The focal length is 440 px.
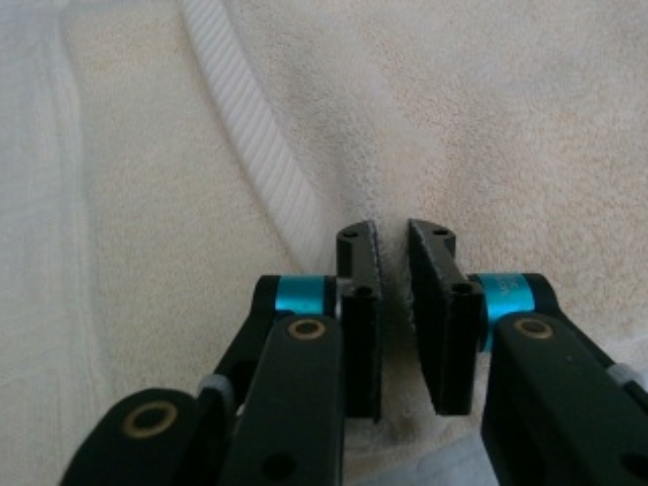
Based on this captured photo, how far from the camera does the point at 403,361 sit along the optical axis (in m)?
0.095

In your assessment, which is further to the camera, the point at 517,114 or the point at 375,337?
the point at 517,114

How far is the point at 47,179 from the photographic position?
13.8 centimetres

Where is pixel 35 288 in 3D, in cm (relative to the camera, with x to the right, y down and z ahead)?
(-7.8, 1.2, 12.2)

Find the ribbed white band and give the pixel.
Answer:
[256, 138]

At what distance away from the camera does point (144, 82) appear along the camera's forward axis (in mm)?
157

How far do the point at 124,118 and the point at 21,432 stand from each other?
3.80 inches

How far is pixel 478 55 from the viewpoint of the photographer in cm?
15.2

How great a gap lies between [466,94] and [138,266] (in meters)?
0.113

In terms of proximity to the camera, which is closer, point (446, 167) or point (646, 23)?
point (446, 167)

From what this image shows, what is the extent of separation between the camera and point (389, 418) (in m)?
0.088

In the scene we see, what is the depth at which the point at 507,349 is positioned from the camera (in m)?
0.064

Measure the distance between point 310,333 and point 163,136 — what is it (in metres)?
0.095

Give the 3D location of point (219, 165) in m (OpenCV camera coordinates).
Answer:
(-0.030, -0.023, 0.131)

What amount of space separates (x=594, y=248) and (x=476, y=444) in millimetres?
59

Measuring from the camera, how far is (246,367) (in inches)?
2.80

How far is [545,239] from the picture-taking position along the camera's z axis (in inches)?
4.11

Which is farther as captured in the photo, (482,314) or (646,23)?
(646,23)
